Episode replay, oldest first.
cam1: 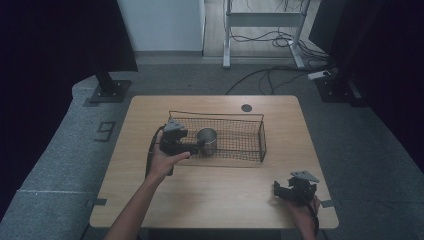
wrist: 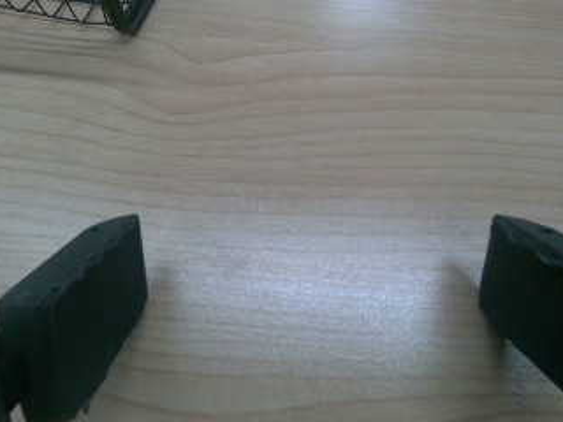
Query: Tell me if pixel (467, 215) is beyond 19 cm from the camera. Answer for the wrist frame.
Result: Nope.
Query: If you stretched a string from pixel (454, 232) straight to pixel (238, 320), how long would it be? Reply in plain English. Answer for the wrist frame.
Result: About 6.6 cm.
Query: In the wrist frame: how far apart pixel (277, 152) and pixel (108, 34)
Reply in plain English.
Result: Looks like 8.7 cm.
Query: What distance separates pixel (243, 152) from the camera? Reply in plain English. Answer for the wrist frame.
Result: Its depth is about 12.4 cm.
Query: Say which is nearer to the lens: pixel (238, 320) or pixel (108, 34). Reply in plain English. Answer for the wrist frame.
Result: Pixel (238, 320) is in front.
